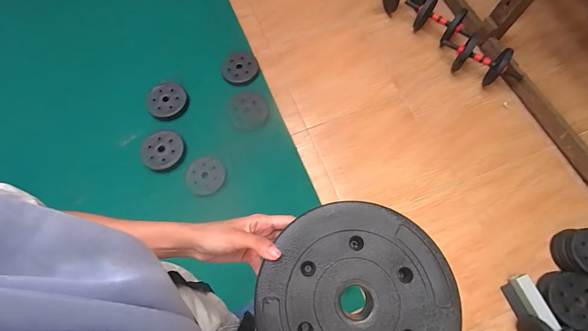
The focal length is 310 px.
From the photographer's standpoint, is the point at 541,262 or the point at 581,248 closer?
the point at 581,248

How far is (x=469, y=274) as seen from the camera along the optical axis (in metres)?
1.210

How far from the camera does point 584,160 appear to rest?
4.238 ft

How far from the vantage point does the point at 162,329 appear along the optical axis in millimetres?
225

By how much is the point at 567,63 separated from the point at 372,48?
1.000m

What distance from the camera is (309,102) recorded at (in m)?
1.471

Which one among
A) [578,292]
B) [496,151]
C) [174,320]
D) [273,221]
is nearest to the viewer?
[174,320]

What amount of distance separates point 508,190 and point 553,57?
2.767ft

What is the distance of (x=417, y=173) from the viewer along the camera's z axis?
1.350 m

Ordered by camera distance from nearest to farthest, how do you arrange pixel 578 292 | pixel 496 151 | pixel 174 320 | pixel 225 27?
pixel 174 320 → pixel 578 292 → pixel 496 151 → pixel 225 27

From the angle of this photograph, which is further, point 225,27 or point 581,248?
point 225,27

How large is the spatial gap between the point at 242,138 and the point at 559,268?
4.625 feet

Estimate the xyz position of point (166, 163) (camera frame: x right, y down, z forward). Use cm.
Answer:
(-54.7, -0.9, 131.3)

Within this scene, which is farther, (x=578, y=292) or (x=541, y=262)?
(x=541, y=262)

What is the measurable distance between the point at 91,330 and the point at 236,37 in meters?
1.544

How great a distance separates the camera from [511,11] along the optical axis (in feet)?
4.578

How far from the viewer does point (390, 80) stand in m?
1.499

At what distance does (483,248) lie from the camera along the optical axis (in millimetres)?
1229

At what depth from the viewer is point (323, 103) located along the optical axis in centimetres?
147.0

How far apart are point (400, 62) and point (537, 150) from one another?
733mm

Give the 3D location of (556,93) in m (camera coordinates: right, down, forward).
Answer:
(1.279, -0.351, 1.498)

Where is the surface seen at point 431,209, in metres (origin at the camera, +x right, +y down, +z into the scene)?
(0.582, 0.187, 1.299)

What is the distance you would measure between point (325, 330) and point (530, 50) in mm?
1943
